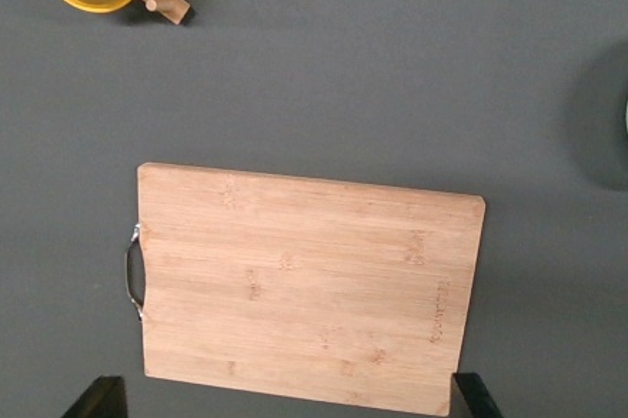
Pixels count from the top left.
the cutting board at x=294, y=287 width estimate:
32.4cm.
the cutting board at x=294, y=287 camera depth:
55.2cm.
